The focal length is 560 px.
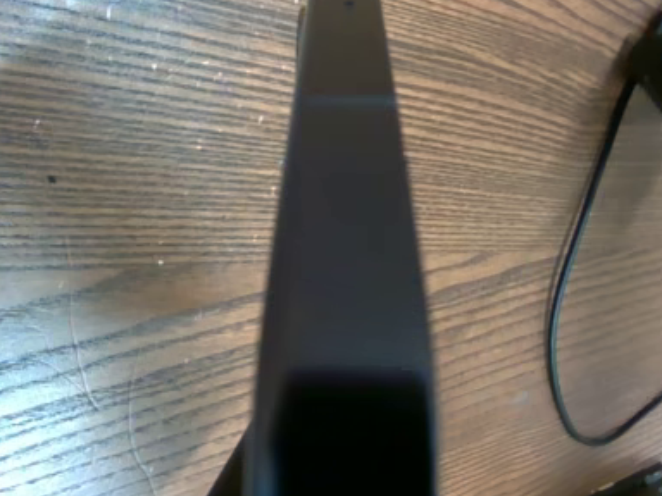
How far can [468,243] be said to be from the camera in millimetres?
282

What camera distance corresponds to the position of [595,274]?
36.1 centimetres

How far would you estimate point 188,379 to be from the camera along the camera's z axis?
0.21m

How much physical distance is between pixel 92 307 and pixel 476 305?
0.641 ft

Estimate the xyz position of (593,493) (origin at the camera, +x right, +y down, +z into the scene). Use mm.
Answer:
(208, 195, 457)

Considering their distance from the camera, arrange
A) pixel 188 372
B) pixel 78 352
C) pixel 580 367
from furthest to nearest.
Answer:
pixel 580 367
pixel 188 372
pixel 78 352

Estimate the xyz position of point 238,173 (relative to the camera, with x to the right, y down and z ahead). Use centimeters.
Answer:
(-3.3, -2.7, 19.9)

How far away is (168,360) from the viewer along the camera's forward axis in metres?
0.20

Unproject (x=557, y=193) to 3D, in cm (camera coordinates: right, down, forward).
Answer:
(12.4, -3.0, 31.3)

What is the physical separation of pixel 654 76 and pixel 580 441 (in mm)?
259

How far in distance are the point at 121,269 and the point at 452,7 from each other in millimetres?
169

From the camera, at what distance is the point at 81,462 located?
7.70 inches

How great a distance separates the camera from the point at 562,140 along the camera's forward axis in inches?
11.91

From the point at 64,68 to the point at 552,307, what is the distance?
0.29m

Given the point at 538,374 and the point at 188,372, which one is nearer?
the point at 188,372

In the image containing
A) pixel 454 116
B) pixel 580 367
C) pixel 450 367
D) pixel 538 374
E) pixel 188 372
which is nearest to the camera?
pixel 188 372

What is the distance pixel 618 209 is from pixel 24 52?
0.34m

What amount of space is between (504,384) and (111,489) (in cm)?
22.6

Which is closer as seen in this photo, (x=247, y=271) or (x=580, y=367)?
(x=247, y=271)

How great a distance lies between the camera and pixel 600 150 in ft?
1.07

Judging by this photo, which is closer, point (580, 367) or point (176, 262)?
point (176, 262)

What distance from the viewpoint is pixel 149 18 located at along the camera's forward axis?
166mm

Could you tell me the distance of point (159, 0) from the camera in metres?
0.17
